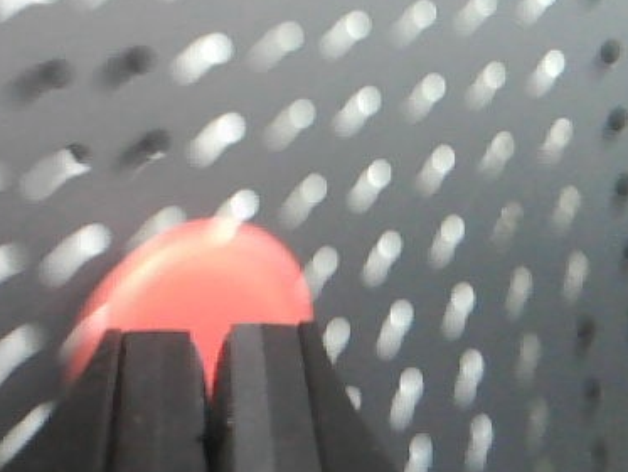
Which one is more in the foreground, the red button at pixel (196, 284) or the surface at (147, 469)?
The surface at (147, 469).
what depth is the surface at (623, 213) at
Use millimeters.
205 mm.
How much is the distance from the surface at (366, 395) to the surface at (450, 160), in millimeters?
54 mm.
